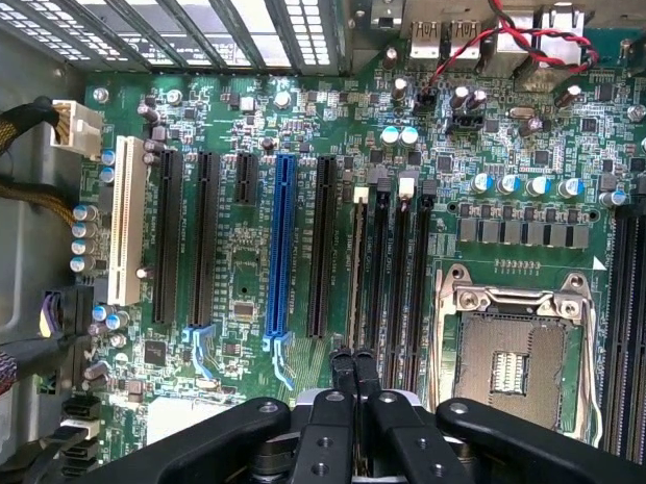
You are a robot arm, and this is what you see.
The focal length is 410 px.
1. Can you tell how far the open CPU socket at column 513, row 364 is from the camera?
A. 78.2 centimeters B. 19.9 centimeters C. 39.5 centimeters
B
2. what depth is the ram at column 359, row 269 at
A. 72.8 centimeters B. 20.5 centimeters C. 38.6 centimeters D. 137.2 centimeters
B
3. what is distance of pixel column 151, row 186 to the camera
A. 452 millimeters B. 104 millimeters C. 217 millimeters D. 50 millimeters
C
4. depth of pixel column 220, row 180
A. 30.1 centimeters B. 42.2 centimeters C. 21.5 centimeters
C
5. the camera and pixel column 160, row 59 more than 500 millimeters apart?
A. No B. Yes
A
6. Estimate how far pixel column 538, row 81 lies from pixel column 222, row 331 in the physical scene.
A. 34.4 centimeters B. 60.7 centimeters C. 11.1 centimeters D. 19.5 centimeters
D
